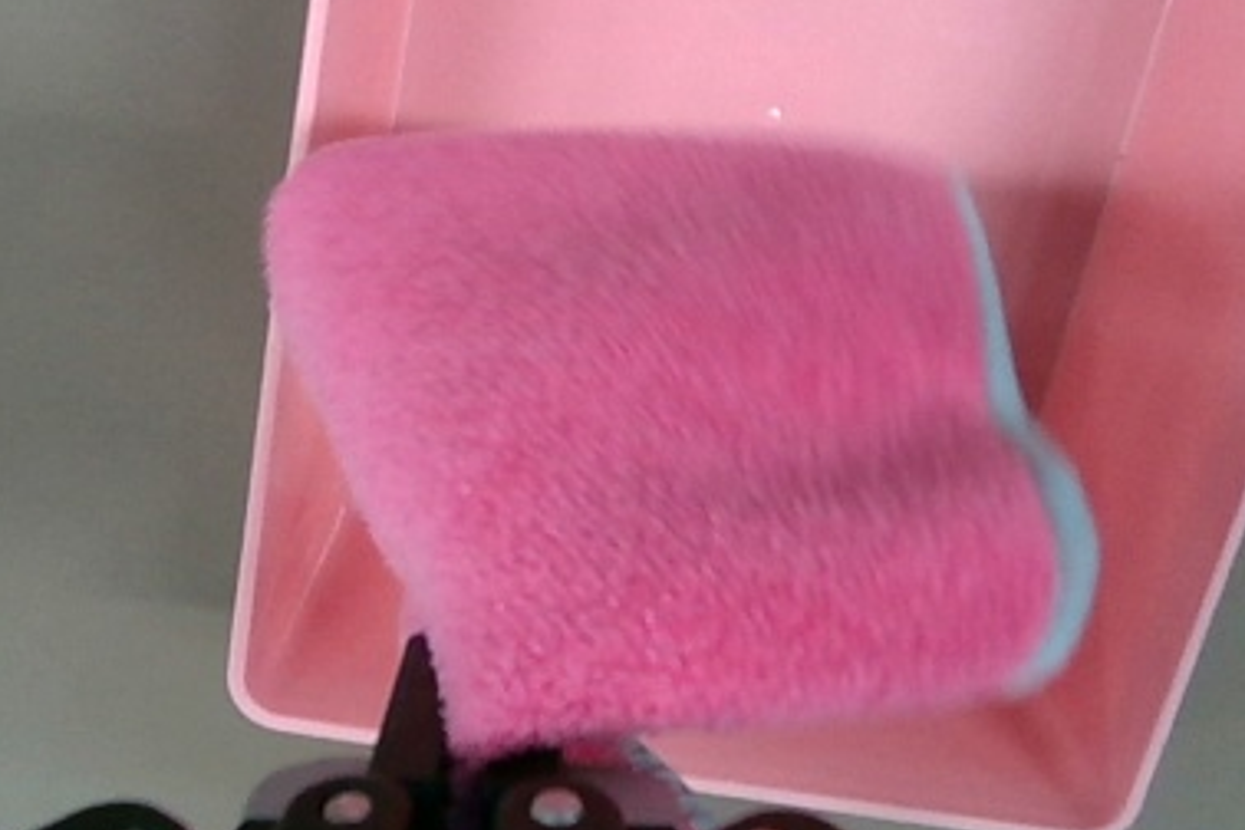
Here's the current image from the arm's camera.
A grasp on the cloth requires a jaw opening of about 8 cm.
